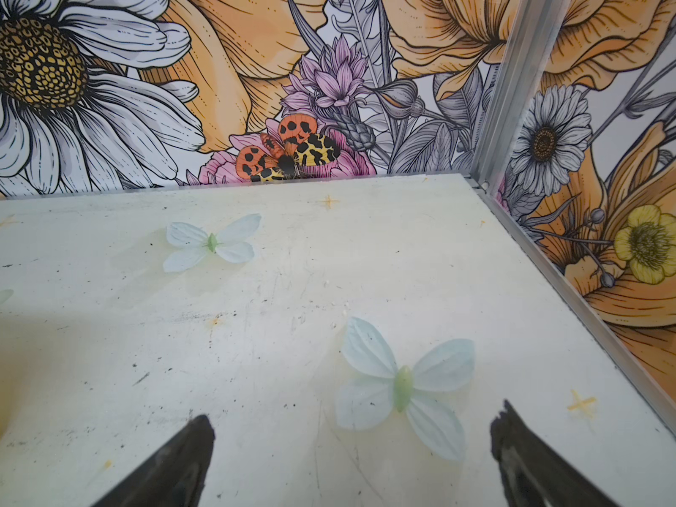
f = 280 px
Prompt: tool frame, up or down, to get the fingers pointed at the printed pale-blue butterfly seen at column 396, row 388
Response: down

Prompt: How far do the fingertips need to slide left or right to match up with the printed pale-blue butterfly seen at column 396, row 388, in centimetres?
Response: right by 3.3 cm

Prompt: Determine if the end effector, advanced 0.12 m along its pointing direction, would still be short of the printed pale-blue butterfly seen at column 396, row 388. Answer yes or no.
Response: no

